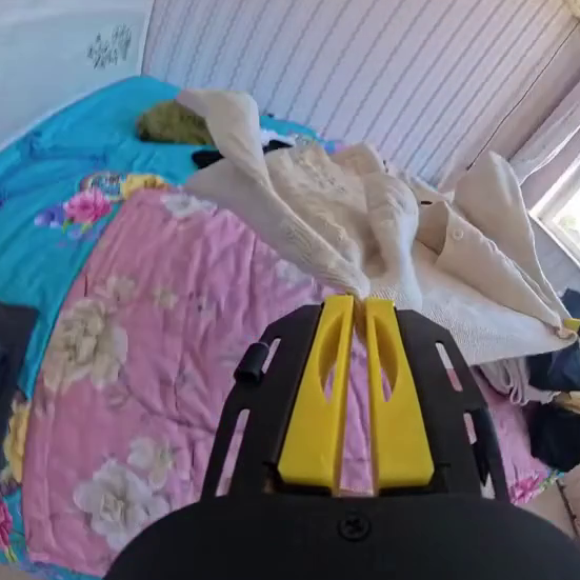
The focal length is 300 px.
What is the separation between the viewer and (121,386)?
1.569 ft

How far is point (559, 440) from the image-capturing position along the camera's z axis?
2.083 feet

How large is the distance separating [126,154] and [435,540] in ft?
4.187

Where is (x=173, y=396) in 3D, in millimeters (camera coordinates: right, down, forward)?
(-219, 186, 507)

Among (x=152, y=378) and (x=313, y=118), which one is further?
(x=313, y=118)

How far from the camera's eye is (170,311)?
2.082ft

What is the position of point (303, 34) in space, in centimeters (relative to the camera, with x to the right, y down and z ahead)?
(-2.3, -165.4, 152.0)

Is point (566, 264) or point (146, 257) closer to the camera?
point (146, 257)

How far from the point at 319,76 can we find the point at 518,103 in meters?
1.676

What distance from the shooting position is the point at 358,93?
180.2 cm

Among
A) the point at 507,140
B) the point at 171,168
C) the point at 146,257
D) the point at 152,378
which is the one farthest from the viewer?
the point at 507,140

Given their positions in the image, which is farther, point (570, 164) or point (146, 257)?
point (570, 164)

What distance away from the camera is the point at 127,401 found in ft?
1.524

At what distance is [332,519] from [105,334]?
0.622m

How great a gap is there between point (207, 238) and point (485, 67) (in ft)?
7.732

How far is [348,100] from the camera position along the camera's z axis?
1850 mm

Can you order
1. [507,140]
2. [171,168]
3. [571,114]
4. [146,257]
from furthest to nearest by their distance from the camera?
[507,140] > [571,114] > [171,168] > [146,257]

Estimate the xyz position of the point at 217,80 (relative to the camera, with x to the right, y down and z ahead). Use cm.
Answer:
(-57.8, -140.7, 174.7)

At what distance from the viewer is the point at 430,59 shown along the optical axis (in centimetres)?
155.9

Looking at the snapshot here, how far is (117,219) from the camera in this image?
0.764m

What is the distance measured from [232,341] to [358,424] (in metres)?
0.319

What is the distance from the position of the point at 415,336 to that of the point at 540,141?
2.828 meters

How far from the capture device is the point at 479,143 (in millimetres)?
1983
